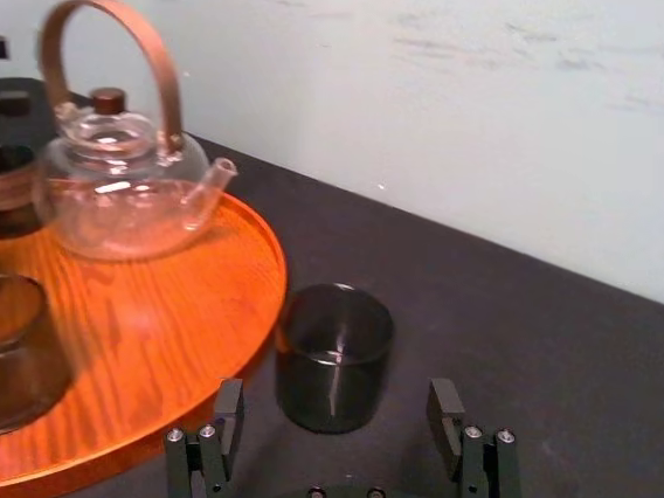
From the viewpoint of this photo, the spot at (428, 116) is 440 mm away.
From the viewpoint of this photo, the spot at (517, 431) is 269 mm away.
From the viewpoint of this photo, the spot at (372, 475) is 239 mm away.
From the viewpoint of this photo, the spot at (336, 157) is 521 mm away.
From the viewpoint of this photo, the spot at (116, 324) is 311 mm away.
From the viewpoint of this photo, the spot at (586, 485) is 244 mm away.
